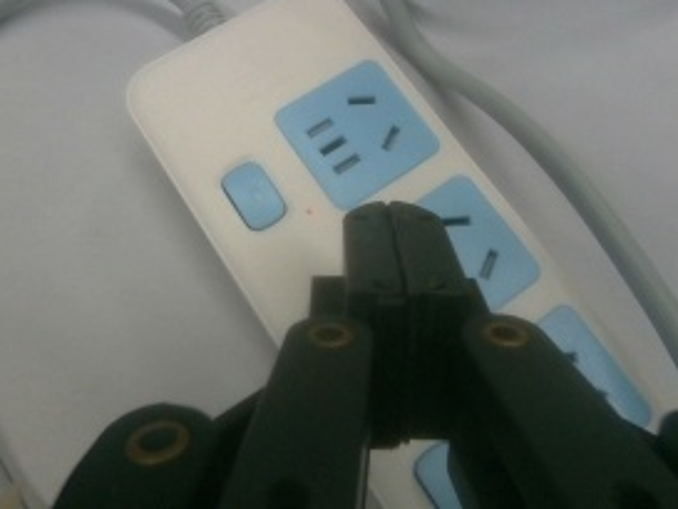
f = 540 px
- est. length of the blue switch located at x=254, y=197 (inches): 0.7
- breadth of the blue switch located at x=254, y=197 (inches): 0.5
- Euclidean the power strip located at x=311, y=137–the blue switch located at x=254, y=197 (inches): 0.9
